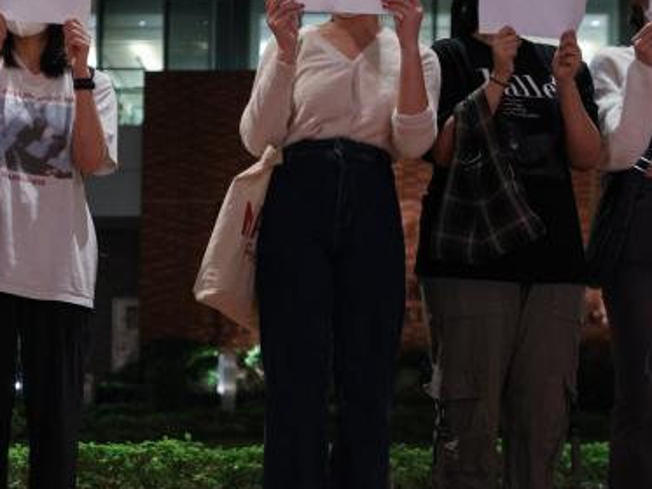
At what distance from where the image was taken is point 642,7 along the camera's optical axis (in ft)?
13.9

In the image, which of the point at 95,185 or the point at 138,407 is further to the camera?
the point at 95,185

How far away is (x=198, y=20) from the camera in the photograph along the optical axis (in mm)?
23370

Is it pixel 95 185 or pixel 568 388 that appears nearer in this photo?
pixel 568 388

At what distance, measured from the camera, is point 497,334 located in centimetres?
384

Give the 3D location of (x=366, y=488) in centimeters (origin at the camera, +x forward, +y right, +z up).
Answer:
(361, 11, -69)

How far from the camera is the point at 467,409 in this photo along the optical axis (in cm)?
381

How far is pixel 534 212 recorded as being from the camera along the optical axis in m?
3.83

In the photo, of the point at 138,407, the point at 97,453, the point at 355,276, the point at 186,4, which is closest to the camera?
the point at 355,276

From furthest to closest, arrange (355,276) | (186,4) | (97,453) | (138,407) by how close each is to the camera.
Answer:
1. (186,4)
2. (138,407)
3. (97,453)
4. (355,276)

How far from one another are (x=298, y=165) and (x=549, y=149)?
80 cm

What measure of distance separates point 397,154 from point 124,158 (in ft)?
66.3

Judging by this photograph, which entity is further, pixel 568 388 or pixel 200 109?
pixel 200 109

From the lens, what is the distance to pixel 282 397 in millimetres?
3607

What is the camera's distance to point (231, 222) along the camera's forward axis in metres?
3.69

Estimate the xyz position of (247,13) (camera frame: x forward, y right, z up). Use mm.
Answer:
(23421, -1429, 4149)

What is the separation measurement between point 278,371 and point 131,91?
20.1 meters

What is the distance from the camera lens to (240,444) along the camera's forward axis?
8.07m

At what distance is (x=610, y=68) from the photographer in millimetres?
4152

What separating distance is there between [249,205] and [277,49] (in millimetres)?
446

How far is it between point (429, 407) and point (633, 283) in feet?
23.9

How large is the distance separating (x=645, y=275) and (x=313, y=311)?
3.69ft

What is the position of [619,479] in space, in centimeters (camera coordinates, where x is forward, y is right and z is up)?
(407, 93, -74)
